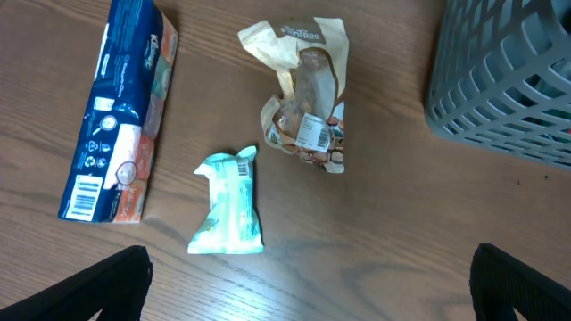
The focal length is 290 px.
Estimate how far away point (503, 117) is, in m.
0.256
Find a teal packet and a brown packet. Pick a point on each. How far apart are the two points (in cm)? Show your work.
Teal packet: pixel (228, 235), depth ≈ 33.1 cm
Brown packet: pixel (300, 47), depth ≈ 35.1 cm
Difference across the image ≈ 23.8 cm
Depth difference = 35.1 - 33.1 = 2.0 cm
Total distance = √(difference across the image² + depth difference²) = √(23.8² + 2.0²) = 23.9 cm
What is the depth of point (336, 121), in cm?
38.6
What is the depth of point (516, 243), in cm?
36.3
